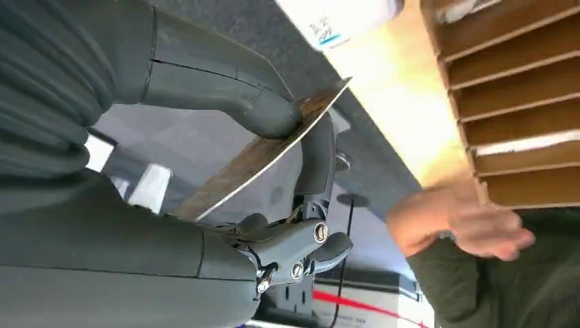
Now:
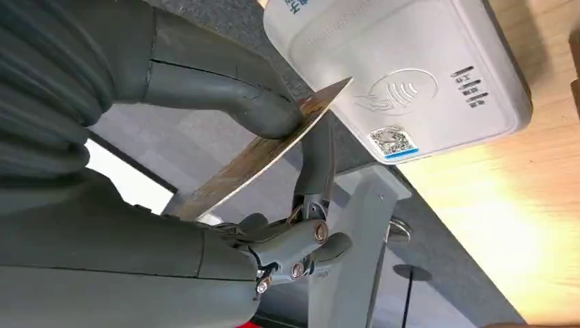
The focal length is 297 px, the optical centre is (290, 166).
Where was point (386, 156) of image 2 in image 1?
[319, 42]
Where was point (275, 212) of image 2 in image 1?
[224, 156]
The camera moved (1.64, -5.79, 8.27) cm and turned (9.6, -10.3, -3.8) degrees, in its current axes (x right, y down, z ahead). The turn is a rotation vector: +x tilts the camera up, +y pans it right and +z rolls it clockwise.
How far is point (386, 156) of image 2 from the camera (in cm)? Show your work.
In image 1: (319, 42)
Lens distortion: small
Corrected for the turn = (319, 42) rotated by (-9.6, 10.3, 3.8) degrees = (378, 98)
Disparity in y = 98 − 156 = -58 px
Pixels from centre = 98 − 166 = -68 px
Depth = (focal length × move down − pixels from centre × move ahead) ÷ disparity = (297 × (-5.79) − (-68) × 8.27) ÷ (-58) = (-1719.63 − (-562.36)) ÷ (-58) = -1157.27 ÷ (-58) = 20.0 cm
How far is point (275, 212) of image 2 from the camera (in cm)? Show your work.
In image 1: (224, 156)
Lens distortion: small
Corrected for the turn = (224, 156) rotated by (-9.6, 10.3, 3.8) degrees = (277, 203)
Disparity in y = 203 − 212 = -9 px, too small to triangulate
Estimated depth ≈ 224.3 cm
